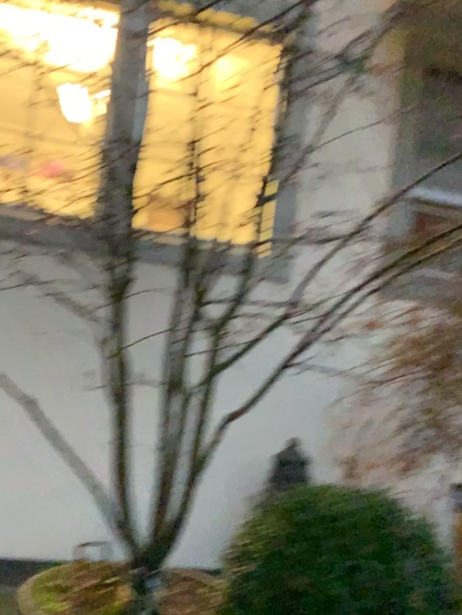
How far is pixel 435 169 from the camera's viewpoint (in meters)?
4.04

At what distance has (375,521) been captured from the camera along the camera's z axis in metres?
1.72

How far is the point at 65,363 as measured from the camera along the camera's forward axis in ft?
12.7

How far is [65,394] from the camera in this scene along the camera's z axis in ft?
12.7

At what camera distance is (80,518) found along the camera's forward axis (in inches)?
151

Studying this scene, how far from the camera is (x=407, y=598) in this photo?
1.59m

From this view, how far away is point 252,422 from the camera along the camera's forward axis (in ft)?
12.6

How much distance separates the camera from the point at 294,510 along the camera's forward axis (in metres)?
1.72

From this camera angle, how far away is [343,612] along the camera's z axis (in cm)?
159
